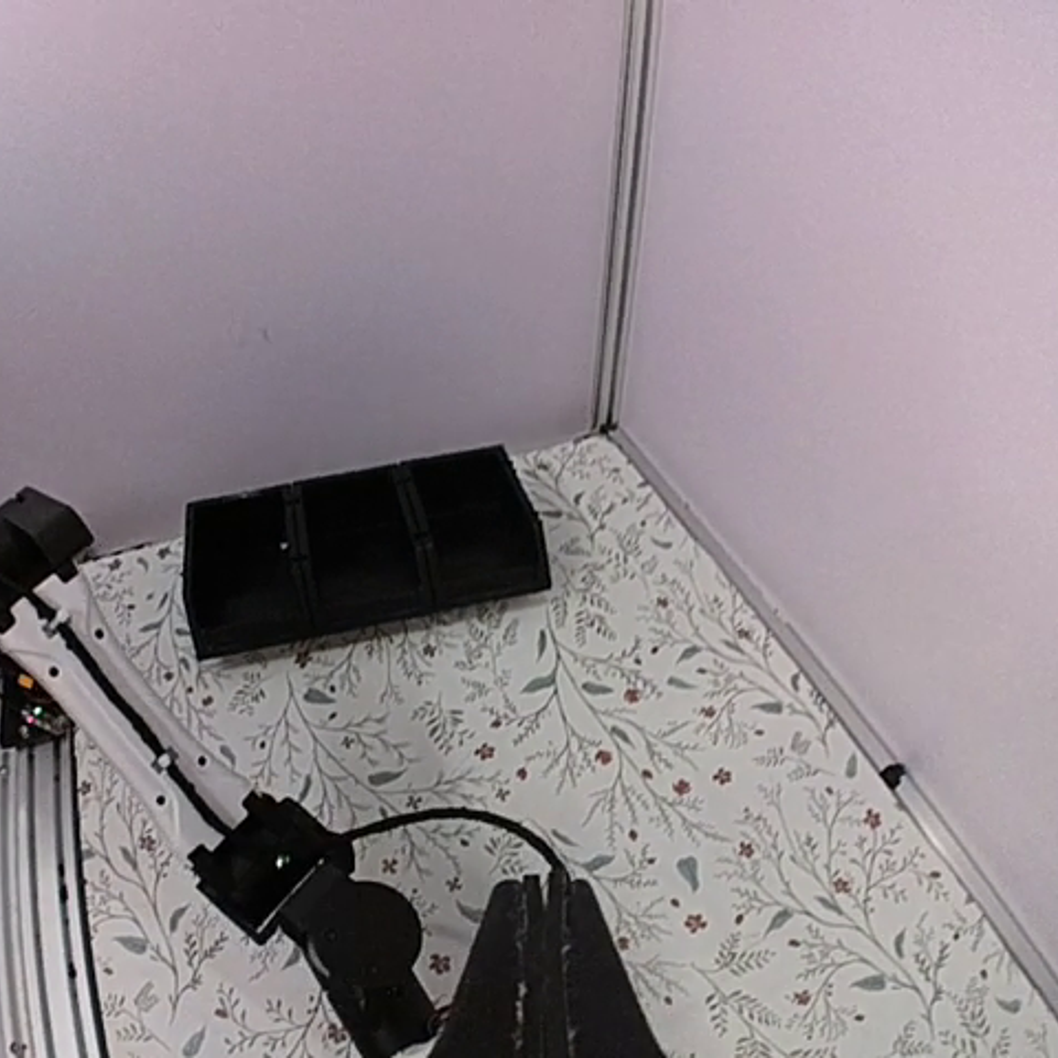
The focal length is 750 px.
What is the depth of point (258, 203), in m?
0.698
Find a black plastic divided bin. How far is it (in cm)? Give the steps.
Pixel: (415, 512)
Edges: (186, 583), (534, 514)
Size in pixels = sqrt((534 - 186)^2 + (583 - 514)^2) = 355 px
Real size ≈ 36.3 cm
Depth = focal length * real size / size in pixels = 750 * 36.3 / 355 = 76.7 cm
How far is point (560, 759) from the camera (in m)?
0.644
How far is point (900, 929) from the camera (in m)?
0.512
